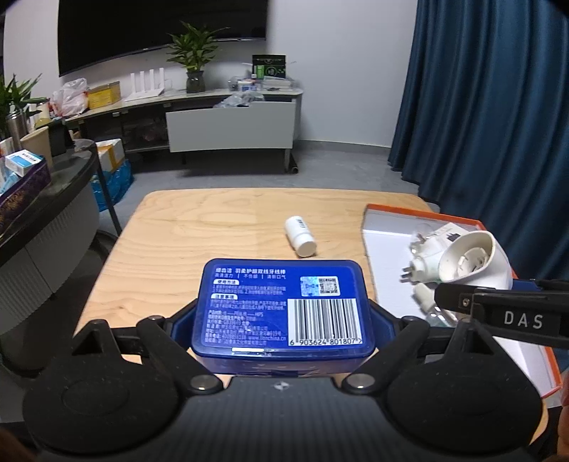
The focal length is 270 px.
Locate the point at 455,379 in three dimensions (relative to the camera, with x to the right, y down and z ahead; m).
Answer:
(0.044, 0.035, 0.050)

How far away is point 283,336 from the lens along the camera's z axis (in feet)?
0.336

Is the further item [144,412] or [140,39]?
[140,39]

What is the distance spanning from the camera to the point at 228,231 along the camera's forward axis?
377 mm

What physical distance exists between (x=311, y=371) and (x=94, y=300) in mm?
286

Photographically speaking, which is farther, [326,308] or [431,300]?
[431,300]

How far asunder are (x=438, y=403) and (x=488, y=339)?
0.047m

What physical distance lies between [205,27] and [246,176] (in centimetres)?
86.5

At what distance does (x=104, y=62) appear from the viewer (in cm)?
104.1

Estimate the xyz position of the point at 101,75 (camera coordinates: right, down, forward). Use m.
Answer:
(-1.118, -1.031, 1.086)

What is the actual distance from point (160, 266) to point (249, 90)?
107.6 centimetres

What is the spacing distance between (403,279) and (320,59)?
1458 mm

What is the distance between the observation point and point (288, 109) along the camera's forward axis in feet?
3.447

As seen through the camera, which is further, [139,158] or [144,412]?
[139,158]

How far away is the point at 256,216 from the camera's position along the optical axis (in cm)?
40.9

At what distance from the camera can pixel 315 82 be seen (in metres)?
1.360

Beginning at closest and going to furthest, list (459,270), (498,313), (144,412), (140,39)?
(144,412), (498,313), (459,270), (140,39)

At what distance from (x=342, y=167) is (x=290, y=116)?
538mm

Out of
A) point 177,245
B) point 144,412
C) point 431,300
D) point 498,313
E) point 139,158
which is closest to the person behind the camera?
point 144,412

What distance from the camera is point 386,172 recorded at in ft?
4.925

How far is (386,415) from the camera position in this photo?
4.7 centimetres

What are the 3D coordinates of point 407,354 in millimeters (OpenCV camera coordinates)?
(39, 35, 71)

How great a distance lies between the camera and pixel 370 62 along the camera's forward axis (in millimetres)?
1258
